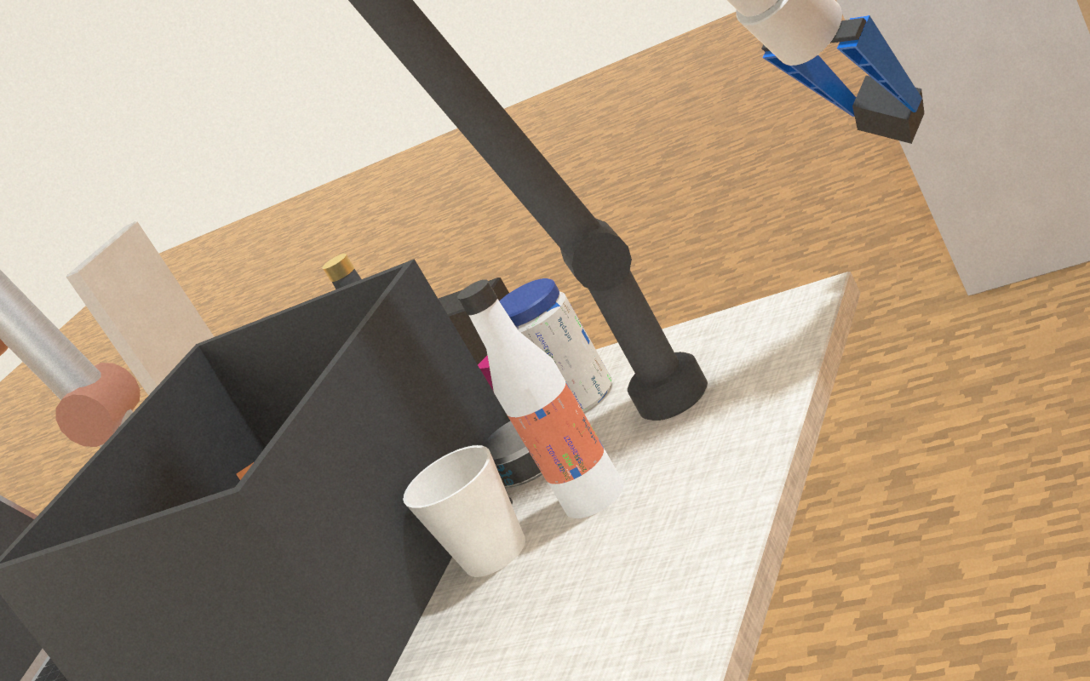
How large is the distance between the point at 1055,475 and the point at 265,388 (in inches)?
49.98

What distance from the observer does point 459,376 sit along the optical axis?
4.934 ft

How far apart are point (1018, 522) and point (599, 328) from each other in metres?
1.61

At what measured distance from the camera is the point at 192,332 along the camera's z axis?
177.73 inches

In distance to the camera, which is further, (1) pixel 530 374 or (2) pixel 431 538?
(2) pixel 431 538

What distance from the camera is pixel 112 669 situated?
1324 mm

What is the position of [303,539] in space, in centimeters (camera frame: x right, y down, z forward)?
(-19.8, 16.3, 121.9)

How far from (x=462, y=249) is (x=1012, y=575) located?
298.5 centimetres

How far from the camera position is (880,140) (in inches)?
151.63

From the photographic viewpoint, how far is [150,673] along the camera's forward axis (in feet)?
4.30

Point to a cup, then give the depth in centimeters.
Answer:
[469, 512], 129.8 centimeters

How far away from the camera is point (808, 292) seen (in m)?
1.51

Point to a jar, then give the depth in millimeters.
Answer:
(559,338), 1499 millimeters

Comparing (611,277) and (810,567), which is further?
(810,567)

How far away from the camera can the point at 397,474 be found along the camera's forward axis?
4.462 ft

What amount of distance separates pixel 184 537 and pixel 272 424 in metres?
0.44

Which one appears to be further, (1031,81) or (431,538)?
(1031,81)

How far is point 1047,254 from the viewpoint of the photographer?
279.1 centimetres

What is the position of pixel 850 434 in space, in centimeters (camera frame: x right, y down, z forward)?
(54.8, 16.9, 266.5)
